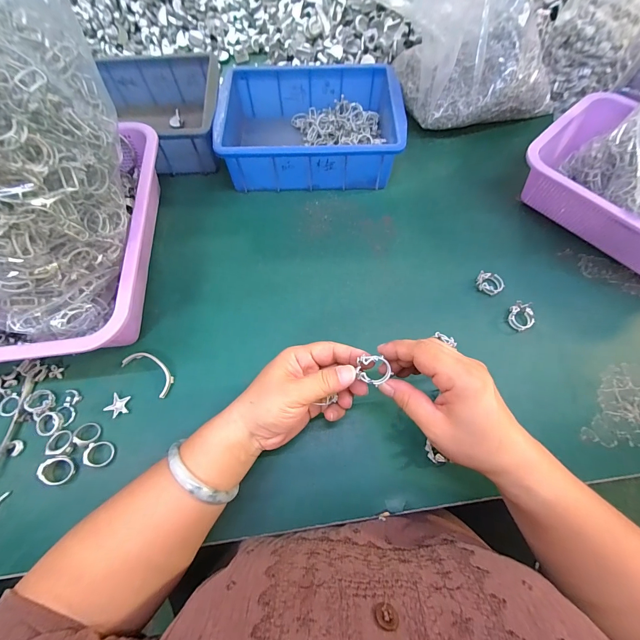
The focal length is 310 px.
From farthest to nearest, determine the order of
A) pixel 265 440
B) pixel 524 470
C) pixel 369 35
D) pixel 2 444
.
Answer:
pixel 369 35 → pixel 2 444 → pixel 265 440 → pixel 524 470

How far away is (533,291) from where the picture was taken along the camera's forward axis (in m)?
0.375

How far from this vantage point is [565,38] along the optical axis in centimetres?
45.2

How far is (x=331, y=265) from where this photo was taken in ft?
1.292

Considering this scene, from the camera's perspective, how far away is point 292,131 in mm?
485

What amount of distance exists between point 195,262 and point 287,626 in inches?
14.36

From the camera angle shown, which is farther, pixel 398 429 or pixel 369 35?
pixel 369 35

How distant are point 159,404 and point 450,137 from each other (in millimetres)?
559

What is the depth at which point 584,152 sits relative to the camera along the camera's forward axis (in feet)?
1.293

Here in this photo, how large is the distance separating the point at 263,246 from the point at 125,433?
0.265 meters

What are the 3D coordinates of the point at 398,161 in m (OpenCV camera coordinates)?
(0.118, -0.237, 0.459)

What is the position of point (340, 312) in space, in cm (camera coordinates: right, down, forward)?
(2.4, -0.9, 36.7)

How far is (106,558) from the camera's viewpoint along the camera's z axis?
21.3cm

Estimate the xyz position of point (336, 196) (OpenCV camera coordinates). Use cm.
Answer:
(2.4, -17.6, 43.8)

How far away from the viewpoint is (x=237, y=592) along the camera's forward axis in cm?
18.7

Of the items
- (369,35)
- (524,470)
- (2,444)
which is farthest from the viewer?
(369,35)

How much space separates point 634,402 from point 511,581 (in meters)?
0.257

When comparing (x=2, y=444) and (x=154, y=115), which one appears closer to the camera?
(x=2, y=444)

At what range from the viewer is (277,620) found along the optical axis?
169 millimetres

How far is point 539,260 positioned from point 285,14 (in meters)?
0.620

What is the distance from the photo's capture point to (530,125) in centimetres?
48.0

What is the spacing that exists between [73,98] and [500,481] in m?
0.439

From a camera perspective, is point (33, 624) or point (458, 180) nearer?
point (33, 624)
